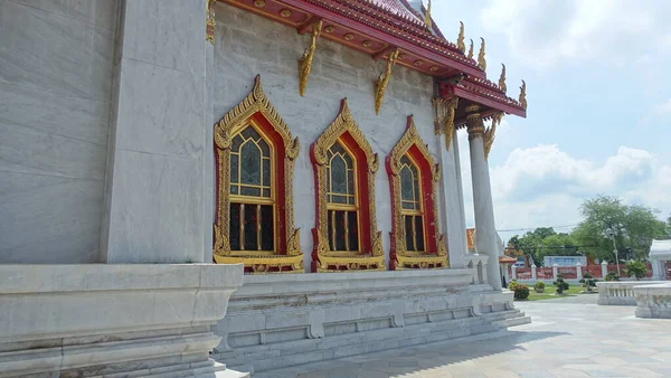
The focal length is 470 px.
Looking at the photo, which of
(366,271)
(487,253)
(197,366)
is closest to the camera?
(197,366)

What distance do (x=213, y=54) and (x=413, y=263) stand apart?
5.09 meters

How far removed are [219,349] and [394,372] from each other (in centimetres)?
227

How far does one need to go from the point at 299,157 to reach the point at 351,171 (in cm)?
132

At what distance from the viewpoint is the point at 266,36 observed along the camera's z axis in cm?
759

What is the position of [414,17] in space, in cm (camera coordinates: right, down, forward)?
(184, -400, 1090)

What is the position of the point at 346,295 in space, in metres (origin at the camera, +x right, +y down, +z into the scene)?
(0.17, 1.74, 7.63)

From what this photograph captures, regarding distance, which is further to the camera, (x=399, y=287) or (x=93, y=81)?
(x=399, y=287)

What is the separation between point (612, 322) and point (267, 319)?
28.7 feet

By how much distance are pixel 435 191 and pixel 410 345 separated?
10.5 ft

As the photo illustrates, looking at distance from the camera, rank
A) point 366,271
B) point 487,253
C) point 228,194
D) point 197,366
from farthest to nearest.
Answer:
1. point 487,253
2. point 366,271
3. point 228,194
4. point 197,366

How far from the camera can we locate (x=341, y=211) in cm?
829

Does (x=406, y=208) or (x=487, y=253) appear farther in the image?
(x=487, y=253)

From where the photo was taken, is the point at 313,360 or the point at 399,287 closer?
the point at 313,360

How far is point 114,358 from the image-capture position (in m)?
2.38

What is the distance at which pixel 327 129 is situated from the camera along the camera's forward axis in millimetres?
8031

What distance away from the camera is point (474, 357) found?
278 inches

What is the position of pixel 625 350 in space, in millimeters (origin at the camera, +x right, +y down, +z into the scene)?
(4536, 2526, 7305)

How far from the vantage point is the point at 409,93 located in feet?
32.0

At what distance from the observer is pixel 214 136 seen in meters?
6.64

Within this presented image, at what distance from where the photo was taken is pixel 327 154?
8109 mm

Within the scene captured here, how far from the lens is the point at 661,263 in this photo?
29.3 meters

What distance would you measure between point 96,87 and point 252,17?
508 cm
